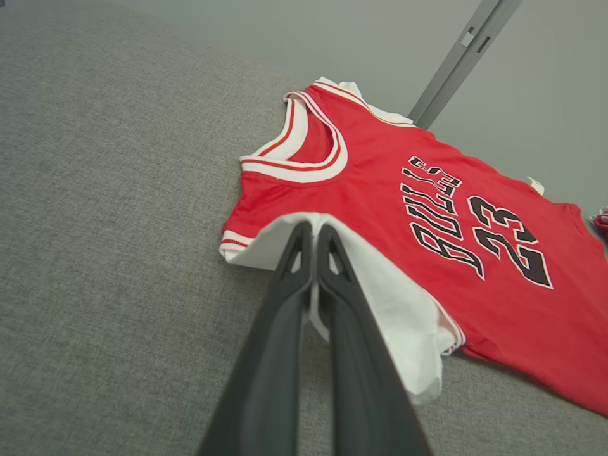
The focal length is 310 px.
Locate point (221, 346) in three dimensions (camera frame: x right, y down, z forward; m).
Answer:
(-0.040, 0.058, 0.154)

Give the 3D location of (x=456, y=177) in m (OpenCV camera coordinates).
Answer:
(0.175, -0.058, 0.352)

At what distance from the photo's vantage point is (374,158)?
307 mm

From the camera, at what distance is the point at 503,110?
0.739m

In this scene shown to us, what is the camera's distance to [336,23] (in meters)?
0.638

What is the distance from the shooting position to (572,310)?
26.0cm

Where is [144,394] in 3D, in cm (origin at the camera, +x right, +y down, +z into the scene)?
(-6.8, 7.2, 13.3)

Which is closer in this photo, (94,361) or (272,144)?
(94,361)

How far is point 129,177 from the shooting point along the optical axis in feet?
0.617

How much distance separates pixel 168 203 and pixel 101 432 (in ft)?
0.383

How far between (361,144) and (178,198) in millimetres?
196

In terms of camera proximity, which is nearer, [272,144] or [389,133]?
[272,144]

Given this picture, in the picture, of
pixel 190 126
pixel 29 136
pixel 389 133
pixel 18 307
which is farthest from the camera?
pixel 389 133

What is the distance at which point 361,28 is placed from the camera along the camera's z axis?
25.25 inches

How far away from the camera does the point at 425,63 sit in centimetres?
68.5

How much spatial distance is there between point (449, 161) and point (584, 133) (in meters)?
0.665

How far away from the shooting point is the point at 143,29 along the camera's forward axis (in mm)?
328

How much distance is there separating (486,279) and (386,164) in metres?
0.138

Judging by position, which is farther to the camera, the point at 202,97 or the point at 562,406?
the point at 202,97

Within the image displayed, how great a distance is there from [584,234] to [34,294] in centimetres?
55.4

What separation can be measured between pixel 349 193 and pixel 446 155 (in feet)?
0.670

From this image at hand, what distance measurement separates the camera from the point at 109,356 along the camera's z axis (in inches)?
5.33

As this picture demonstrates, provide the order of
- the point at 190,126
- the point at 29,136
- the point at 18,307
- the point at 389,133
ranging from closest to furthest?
the point at 18,307, the point at 29,136, the point at 190,126, the point at 389,133
